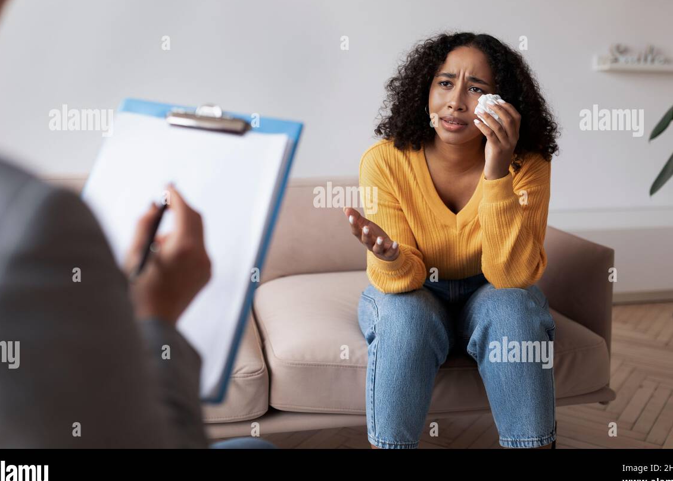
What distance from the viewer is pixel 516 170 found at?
158 cm

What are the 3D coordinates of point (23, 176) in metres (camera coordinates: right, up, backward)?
(-0.11, 0.02, -0.22)

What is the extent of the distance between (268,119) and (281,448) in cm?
144

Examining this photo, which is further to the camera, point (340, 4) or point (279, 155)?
point (340, 4)

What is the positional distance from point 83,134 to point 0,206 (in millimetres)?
2477

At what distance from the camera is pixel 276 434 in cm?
181

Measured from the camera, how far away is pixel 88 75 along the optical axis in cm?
240

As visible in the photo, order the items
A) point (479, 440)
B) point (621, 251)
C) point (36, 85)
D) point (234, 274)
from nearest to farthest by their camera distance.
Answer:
point (234, 274) → point (479, 440) → point (36, 85) → point (621, 251)

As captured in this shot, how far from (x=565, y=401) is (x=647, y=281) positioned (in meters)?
1.57

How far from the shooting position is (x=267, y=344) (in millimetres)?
1503

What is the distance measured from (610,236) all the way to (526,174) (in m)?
1.43

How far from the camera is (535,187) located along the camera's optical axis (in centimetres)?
153

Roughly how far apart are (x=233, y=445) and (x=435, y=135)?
1191 mm

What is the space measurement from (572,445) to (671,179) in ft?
6.42

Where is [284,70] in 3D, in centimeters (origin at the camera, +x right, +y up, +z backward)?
(-21, 69, -259)

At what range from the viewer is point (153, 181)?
0.40 metres

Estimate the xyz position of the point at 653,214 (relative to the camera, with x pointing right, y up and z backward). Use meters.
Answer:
(1.51, 0.13, -3.06)

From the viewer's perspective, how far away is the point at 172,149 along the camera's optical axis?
0.42 m

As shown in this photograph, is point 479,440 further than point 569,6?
No

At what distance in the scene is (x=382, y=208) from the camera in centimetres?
155

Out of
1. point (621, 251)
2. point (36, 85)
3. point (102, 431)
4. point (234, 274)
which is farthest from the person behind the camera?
point (621, 251)

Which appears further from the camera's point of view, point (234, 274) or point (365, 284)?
point (365, 284)

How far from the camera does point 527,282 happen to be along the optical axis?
4.75 ft
